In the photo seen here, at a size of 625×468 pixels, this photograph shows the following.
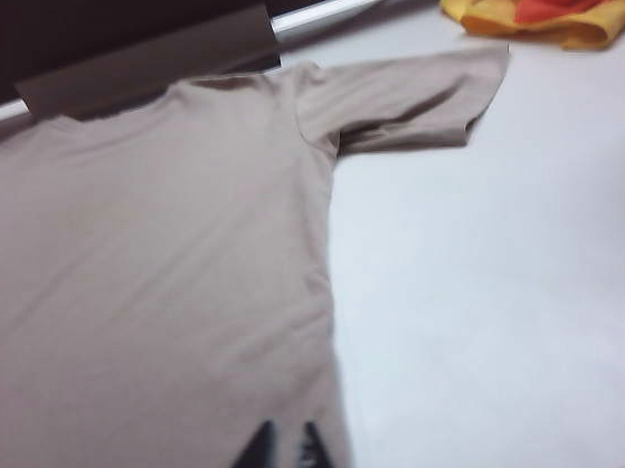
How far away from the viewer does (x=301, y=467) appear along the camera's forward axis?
25.3cm

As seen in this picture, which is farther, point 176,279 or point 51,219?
point 51,219

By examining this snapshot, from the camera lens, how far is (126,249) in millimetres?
430

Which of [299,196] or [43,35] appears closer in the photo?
[299,196]

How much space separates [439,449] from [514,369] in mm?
58

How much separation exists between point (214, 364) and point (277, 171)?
7.91 inches

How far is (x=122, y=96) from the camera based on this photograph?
754 millimetres

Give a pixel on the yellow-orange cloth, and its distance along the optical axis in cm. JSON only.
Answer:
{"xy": [491, 3], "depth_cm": 61.1}

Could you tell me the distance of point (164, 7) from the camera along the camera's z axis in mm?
689

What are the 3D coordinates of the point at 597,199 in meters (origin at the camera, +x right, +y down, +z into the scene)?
(0.188, -0.023, 0.330)

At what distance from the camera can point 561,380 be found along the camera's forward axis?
247 millimetres

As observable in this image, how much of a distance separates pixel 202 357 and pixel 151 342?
4.6 cm

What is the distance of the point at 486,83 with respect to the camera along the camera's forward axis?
47.9 centimetres

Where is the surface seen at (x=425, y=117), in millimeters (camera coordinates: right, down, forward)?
(102, -105, 457)

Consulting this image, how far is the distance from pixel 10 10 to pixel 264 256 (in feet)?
1.816

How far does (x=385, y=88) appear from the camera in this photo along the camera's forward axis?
531mm

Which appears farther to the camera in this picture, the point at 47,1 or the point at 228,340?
the point at 47,1

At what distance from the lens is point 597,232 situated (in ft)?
1.014
